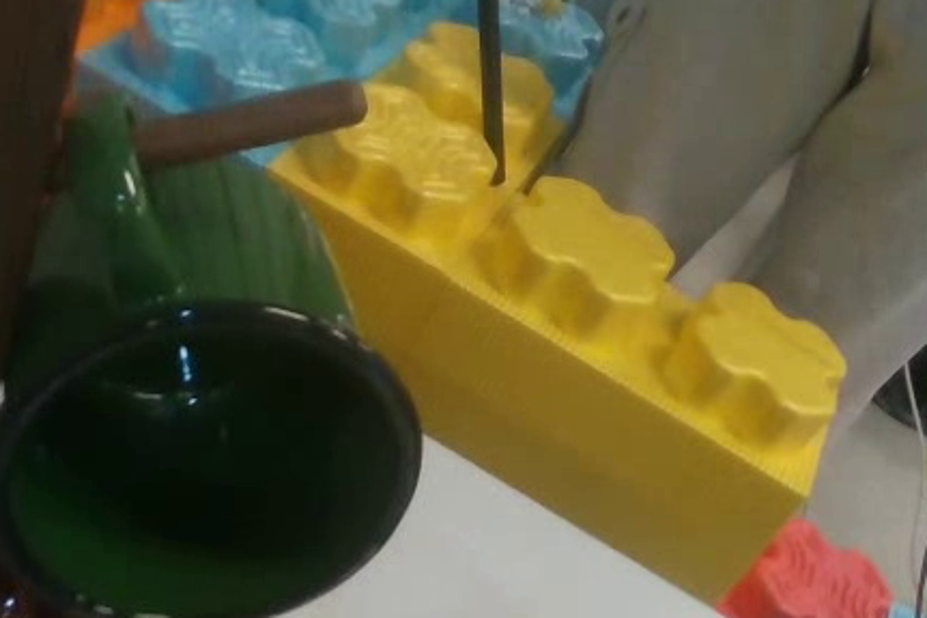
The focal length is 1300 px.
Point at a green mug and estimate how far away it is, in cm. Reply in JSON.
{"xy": [209, 448], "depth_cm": 33.0}
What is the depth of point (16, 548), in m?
0.270
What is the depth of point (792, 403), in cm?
90.3
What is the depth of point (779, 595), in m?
1.010
